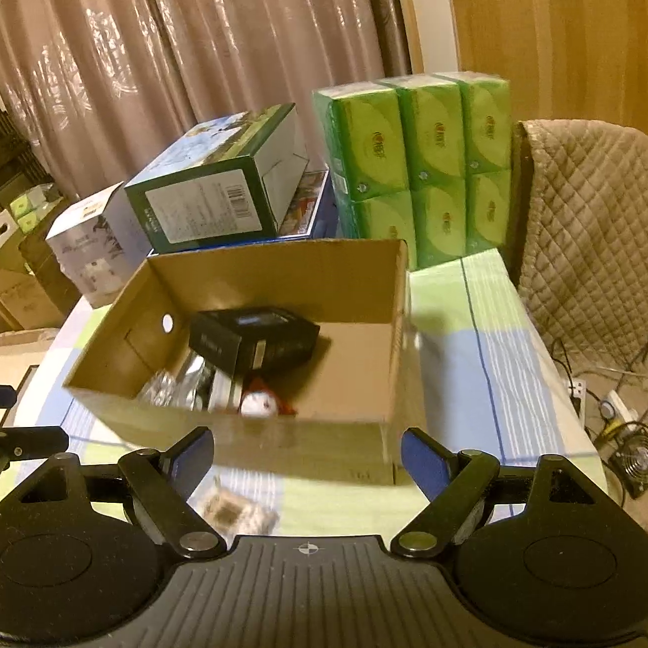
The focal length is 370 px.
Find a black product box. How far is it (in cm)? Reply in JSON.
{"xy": [243, 340], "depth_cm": 34.7}
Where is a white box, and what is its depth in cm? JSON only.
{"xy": [99, 243], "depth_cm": 54.3}
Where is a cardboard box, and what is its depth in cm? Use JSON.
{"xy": [227, 182], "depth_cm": 42.3}
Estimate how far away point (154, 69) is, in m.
1.087
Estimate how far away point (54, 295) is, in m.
1.097
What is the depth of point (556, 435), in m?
0.314
